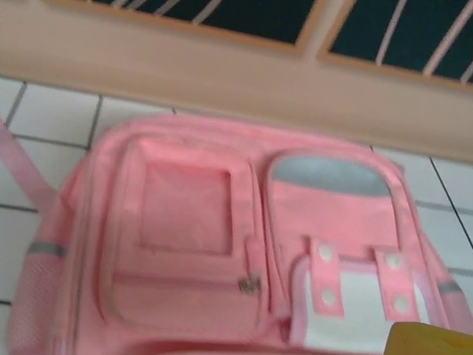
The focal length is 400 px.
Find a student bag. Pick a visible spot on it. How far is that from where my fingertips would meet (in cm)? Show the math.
Where the fingertips would meet: pixel (188, 341), depth ≈ 9.4 cm
Student bag: pixel (195, 255), depth ≈ 28.1 cm
Forward = object depth - fingertip depth = 28.1 - 9.4 = 18.7 cm
Right of the fingertips ≈ 0.7 cm
Down from the fingertips ≈ 0.8 cm
Distance = √(forward² + right² + down²) = √(18.7² + 0.7² + 0.8²) = 18.7 cm
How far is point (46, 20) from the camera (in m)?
0.483
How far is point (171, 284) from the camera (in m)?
0.263
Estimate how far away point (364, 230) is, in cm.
32.0
